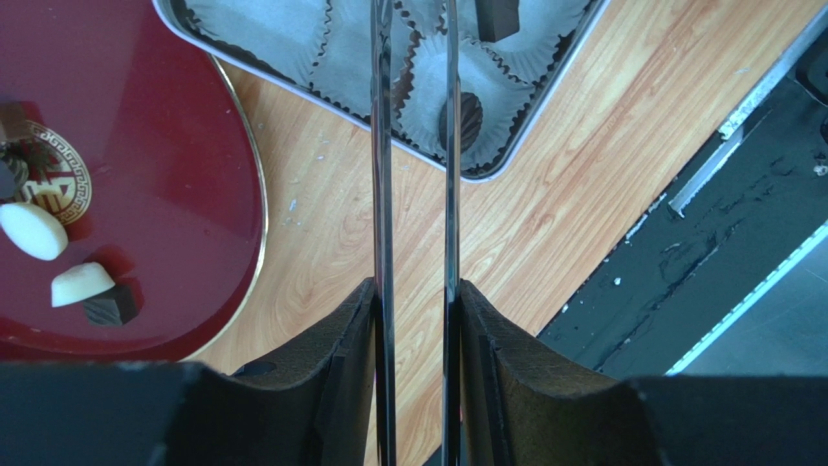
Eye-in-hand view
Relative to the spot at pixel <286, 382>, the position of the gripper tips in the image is higher.
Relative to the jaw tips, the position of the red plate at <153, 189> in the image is higher.
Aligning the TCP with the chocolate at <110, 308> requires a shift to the left.
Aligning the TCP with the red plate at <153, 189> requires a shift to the left.
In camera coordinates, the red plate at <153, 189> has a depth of 26.8 cm.
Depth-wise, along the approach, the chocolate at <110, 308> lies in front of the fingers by 6.2 cm.
